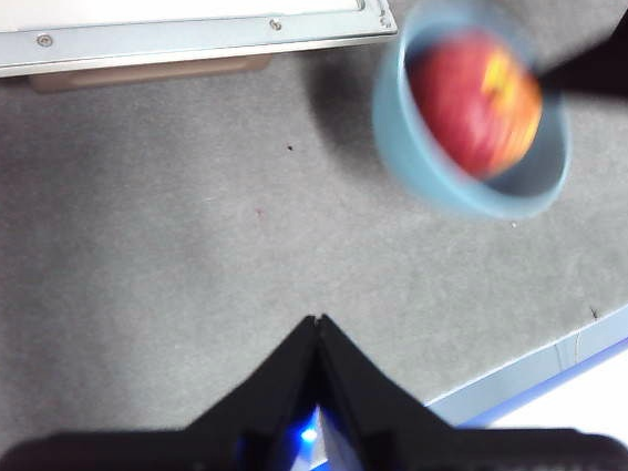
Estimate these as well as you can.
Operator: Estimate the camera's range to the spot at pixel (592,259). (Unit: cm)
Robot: 41.0
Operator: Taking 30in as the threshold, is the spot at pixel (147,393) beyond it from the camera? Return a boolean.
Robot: False
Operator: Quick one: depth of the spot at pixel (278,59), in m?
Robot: 0.341
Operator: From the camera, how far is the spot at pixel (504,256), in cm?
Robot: 37.6
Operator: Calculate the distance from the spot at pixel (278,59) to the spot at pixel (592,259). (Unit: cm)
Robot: 29.4
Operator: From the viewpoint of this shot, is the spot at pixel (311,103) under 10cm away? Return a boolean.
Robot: False
